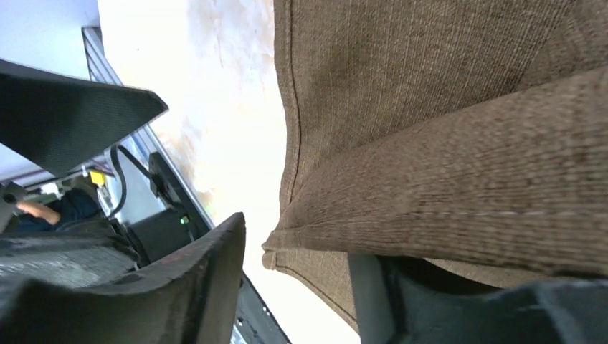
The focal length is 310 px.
distance from camera to the cloth at (444,92)? Answer in a sentence.
The cloth at (444,92) has a depth from the camera of 4.5 inches.
Is the cloth at (444,92) on the gripper's right or left side? Answer in a sentence.
To center on the cloth at (444,92), the arm must translate right.
